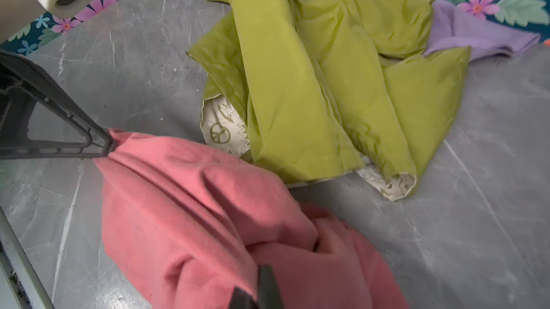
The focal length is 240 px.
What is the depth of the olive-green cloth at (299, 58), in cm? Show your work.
Physical size ~ 34.7 cm
Edge pixels: (202, 37), (461, 93)
Apparent size = sqrt((461 - 202)**2 + (93 - 37)**2) = 265 px
Depth = focal length * physical size / apparent size = 240 * 34.7 / 265 = 31.4 cm
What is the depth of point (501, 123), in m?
0.333
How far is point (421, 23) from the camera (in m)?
0.336
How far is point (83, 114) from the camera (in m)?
0.182
